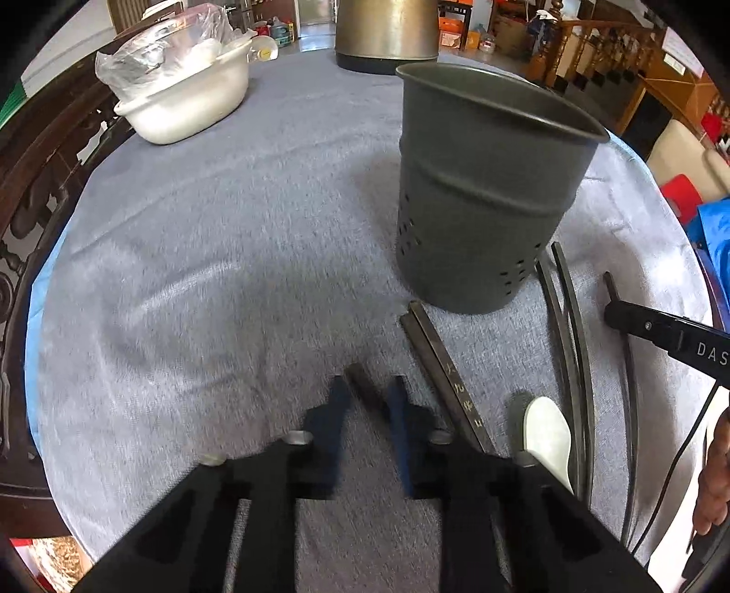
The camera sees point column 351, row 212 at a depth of 7 inches.
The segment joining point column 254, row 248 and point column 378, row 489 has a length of 6 inches.
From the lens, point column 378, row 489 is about 4 inches away.
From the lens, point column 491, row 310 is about 5 inches away.
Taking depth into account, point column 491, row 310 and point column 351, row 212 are 4 inches apart.
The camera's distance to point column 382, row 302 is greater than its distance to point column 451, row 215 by 2 inches.
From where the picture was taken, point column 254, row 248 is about 6 inches away.
